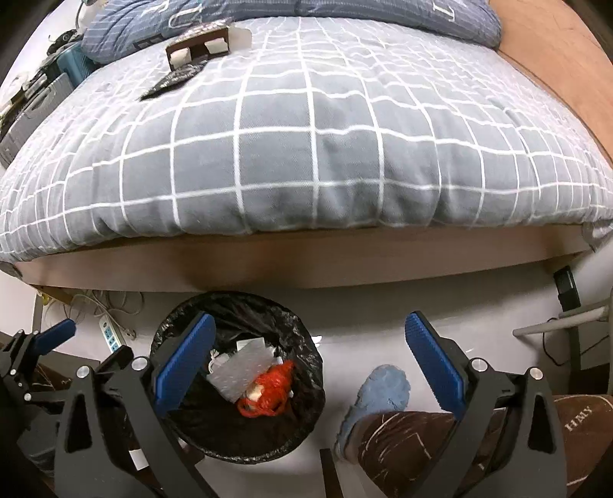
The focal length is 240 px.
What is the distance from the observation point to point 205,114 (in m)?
0.134

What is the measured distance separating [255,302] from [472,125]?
355 millimetres

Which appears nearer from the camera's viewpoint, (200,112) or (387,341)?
(200,112)

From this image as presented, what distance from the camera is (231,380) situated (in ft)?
1.384

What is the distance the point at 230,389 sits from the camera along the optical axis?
1.373 feet

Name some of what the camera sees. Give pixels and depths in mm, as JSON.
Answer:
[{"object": "pale floor", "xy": [364, 318], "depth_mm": 583}]

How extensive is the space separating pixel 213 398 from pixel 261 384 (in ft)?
0.368

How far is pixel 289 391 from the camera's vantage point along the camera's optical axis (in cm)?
41.9

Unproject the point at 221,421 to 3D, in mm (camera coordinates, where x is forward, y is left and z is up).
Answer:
(331, 170, -320)

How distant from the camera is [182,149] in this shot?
132 millimetres

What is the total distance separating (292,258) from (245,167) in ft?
0.451

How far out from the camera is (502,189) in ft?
0.495

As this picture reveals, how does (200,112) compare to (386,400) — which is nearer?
(200,112)

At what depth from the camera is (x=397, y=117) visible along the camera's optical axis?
0.145 meters

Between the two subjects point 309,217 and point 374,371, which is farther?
point 374,371

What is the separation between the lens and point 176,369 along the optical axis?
68mm

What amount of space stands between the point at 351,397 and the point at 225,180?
56.1 centimetres

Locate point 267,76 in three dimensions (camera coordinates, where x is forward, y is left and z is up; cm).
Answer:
(15.4, 3.7, 14.3)
